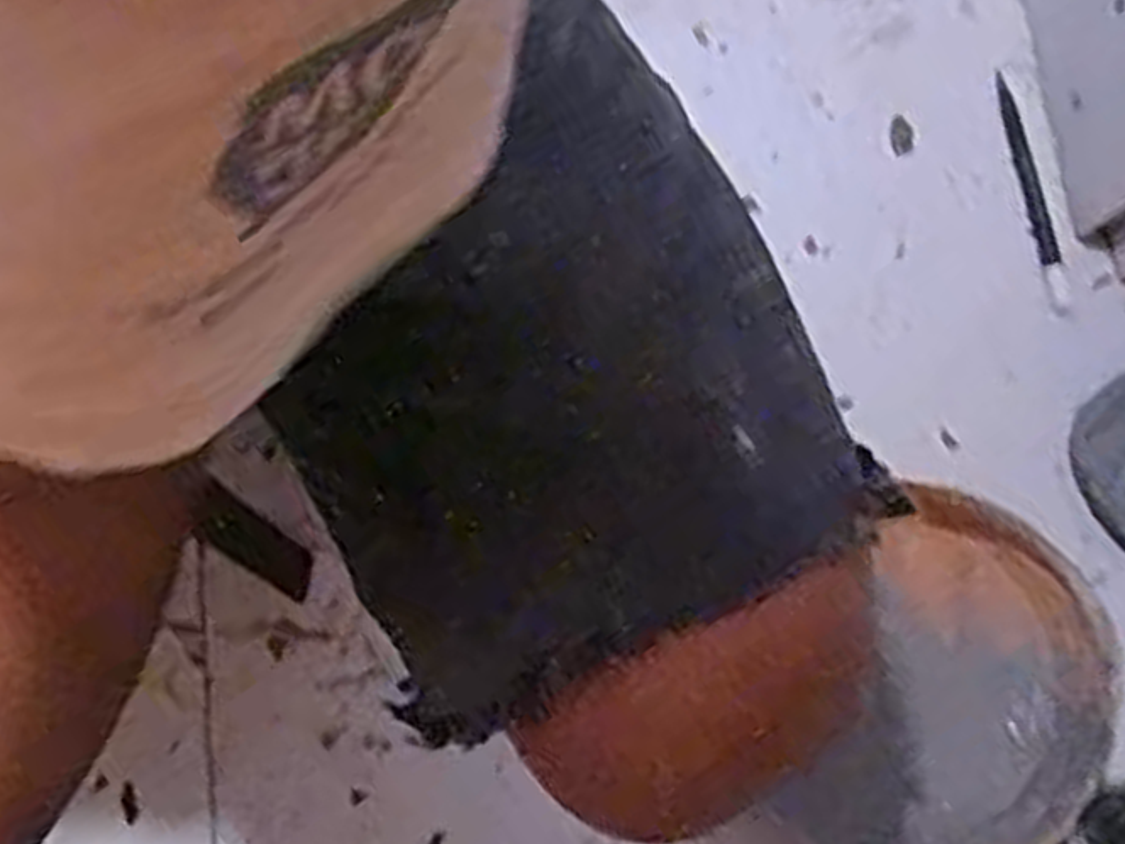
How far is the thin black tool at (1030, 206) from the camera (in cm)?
73.7
